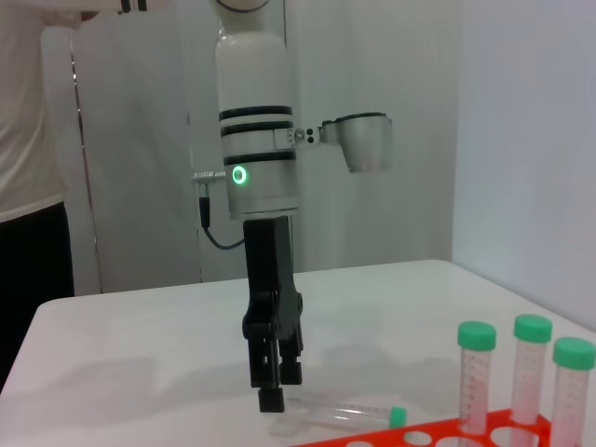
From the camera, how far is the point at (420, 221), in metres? about 1.177 m
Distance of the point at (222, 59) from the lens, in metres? about 0.385 m
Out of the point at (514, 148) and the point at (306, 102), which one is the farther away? the point at (306, 102)
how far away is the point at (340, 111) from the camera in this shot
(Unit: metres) about 1.549 m
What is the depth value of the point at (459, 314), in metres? about 0.701 m
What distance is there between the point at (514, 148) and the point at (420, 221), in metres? about 0.423 m
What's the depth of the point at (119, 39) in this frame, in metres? about 1.918 m
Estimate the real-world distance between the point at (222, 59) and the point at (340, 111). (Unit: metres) about 1.192 m
